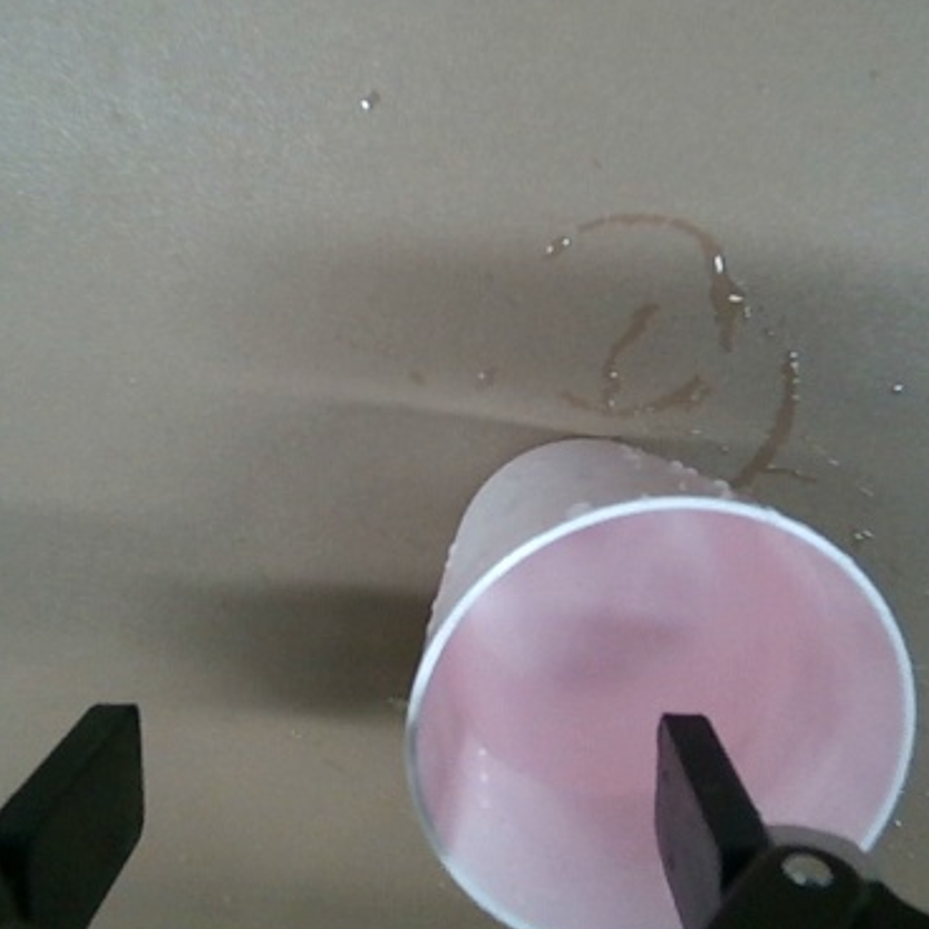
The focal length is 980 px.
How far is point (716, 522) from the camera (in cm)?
21.7
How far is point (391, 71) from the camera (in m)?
0.204
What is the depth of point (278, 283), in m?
0.212
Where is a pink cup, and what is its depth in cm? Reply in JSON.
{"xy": [618, 595], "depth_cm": 22.5}
